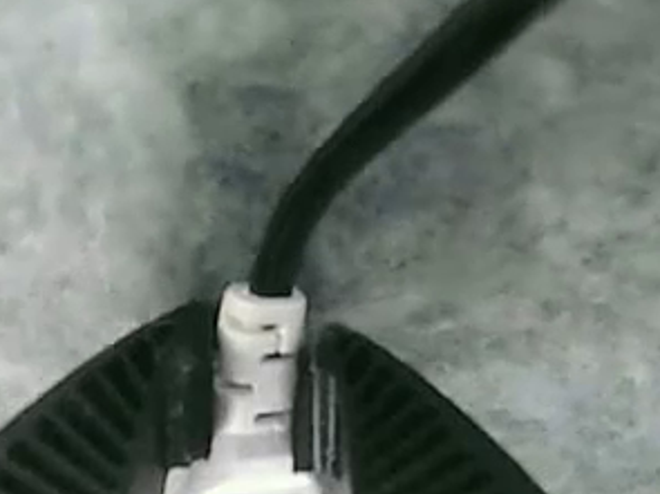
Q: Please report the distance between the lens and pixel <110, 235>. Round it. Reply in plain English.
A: The depth is 4 inches.
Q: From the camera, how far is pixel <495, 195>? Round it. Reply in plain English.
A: Close to 4 inches.
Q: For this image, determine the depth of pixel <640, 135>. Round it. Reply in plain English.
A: Pixel <640, 135> sits about 4 inches away.
